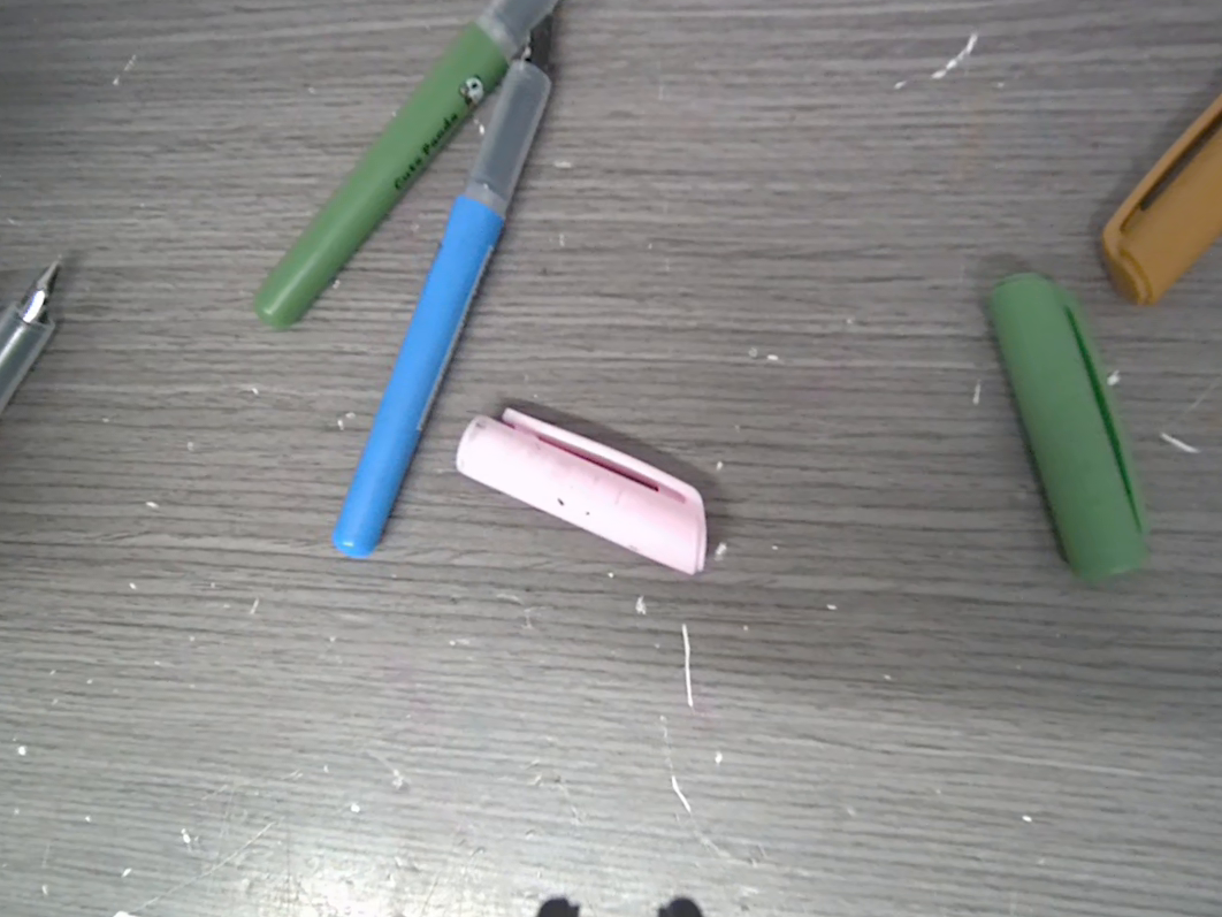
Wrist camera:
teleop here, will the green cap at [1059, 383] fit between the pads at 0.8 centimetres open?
No.
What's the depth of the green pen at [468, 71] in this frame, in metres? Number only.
0.177
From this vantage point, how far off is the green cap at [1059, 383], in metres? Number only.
0.153
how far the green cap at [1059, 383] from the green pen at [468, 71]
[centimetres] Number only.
14.2
